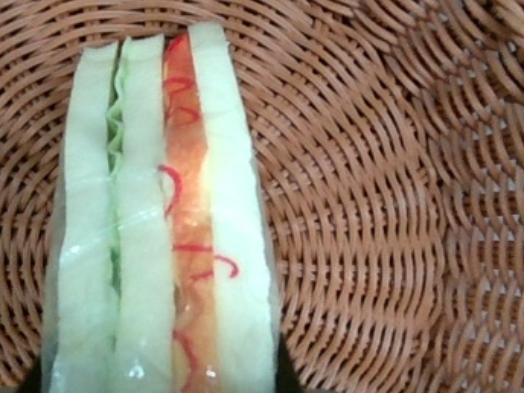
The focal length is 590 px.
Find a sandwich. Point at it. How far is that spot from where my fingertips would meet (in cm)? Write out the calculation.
Where the fingertips would meet: pixel (172, 364), depth ≈ 16.3 cm
Sandwich: pixel (159, 246), depth ≈ 13.2 cm
Ahead = object depth - fingertip depth = 13.2 - 16.3 = -3.1 cm
Right of the fingertips ≈ -0.1 cm
Down from the fingertips ≈ -3.7 cm
Total distance = sqrt(ahead^2 + right^2 + down^2) = sqrt((-3.1)^2 + (-0.1)^2 + (-3.7)^2) = 4.8 cm
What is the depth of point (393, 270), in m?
0.216
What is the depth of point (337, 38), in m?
0.210
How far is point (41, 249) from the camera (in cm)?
21.0
